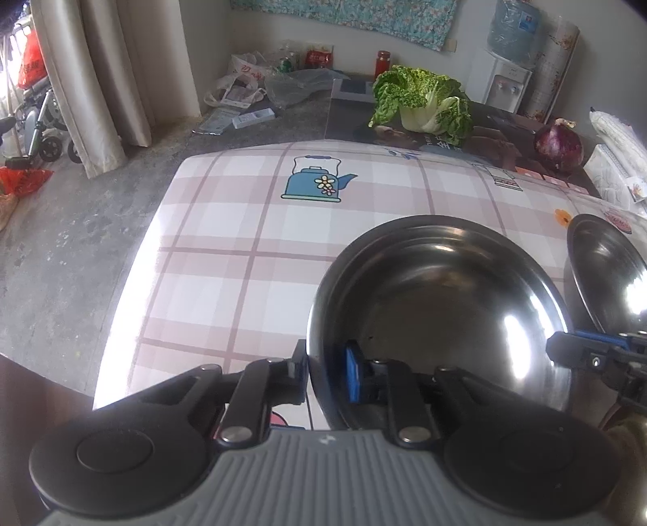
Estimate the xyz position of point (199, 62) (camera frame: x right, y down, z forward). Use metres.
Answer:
(-0.592, -1.001, 1.057)

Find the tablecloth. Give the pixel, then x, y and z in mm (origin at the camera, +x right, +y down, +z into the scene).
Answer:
(250,242), at (-59, -26, 230)

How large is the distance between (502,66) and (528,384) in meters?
1.734

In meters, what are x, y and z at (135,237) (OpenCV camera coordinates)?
(-0.623, -0.127, 0.838)

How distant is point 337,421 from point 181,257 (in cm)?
17.5

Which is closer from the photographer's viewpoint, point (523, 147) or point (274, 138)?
point (523, 147)

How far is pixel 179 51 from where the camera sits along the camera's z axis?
92.5 centimetres

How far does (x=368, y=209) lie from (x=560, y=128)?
41.9 cm

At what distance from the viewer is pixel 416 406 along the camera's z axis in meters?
0.071

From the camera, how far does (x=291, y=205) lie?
252 millimetres

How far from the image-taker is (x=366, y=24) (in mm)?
1224

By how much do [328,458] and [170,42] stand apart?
1.491 metres

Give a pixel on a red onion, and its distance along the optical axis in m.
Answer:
(558, 146), 0.359 m

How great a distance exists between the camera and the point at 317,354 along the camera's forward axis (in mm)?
134

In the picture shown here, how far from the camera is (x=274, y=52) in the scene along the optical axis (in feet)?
4.388

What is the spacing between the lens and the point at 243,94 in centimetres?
126.9

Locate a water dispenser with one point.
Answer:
(506, 80)

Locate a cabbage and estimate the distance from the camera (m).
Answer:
(421, 99), 0.362 m

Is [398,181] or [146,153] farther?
[146,153]

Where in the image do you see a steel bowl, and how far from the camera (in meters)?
(440, 307), 0.179 meters

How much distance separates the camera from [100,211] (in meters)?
0.898
